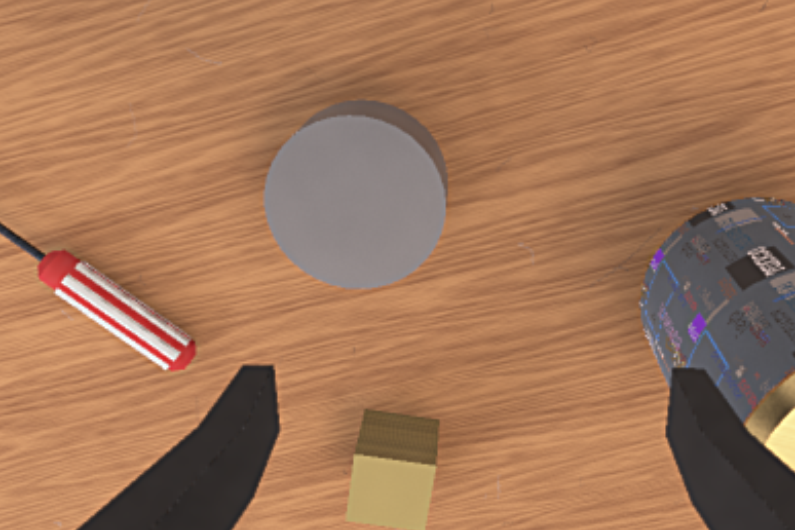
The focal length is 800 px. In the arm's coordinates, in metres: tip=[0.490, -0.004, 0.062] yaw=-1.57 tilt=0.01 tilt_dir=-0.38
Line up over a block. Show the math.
Block: pixel (393, 471)
Where the gripper would land: (472, 209)
Gap right in the picture ≈ -0.026 m
Gap up in the picture ≈ -0.088 m
Picture right, in the arm's axes = (cos(yaw), sin(yaw)) = (cos(-1.57), sin(-1.57)) = (0.001, -1.000)
Picture up, in the arm's axes = (-sin(yaw), cos(yaw)) = (1.000, 0.001)
Move = gap right × picture right + gap up × picture up = -0.026 × (0.001, -1.000) + (-0.088) × (1.000, 0.001) = (-0.088, 0.026) m
Target = tip + move = (0.490, -0.004) + (-0.088, 0.026) = (0.402, 0.022) m
Distance to move = √((-0.088)² + 0.026²) = 0.092 m
Lined up before the move (within 0.02 m)? 0.092 ≥ 0.02, so no
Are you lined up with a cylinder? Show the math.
Cylinder: pixel (358, 196)
Where the gripper would land: (472, 209)
Gap right in the picture ≈ -0.035 m
Gap up in the picture ≈ 0.012 m
Picture right, in the arm's axes = (cos(yaw), sin(yaw)) = (cos(-1.57), sin(-1.57)) = (0.001, -1.000)
Picture up, in the arm's axes = (-sin(yaw), cos(yaw)) = (1.000, 0.001)
Move = gap right × picture right + gap up × picture up = -0.035 × (0.001, -1.000) + 0.012 × (1.000, 0.001) = (0.012, 0.035) m
Target = tip + move = (0.490, -0.004) + (0.012, 0.035) = (0.502, 0.031) m
Distance to move = √(0.012² + 0.035²) = 0.037 m
Lined up (within 0.02 m)? 0.037 ≥ 0.02, so no
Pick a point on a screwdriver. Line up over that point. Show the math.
Screwdriver: pixel (91, 292)
Where the gripper would land: (472, 209)
Gap right in the picture ≈ -0.131 m
Gap up in the picture ≈ -0.027 m
Picture right, in the arm's axes = (cos(yaw), sin(yaw)) = (cos(-1.57), sin(-1.57)) = (0.001, -1.000)
Picture up, in the arm's axes = (-sin(yaw), cos(yaw)) = (1.000, 0.001)
Move = gap right × picture right + gap up × picture up = -0.131 × (0.001, -1.000) + (-0.027) × (1.000, 0.001) = (-0.027, 0.131) m
Target = tip + move = (0.490, -0.004) + (-0.027, 0.131) = (0.463, 0.127) m
Distance to move = √((-0.027)² + 0.131²) = 0.134 m
Lined up before the move (within 0.02 m)? 0.134 ≥ 0.02, so no
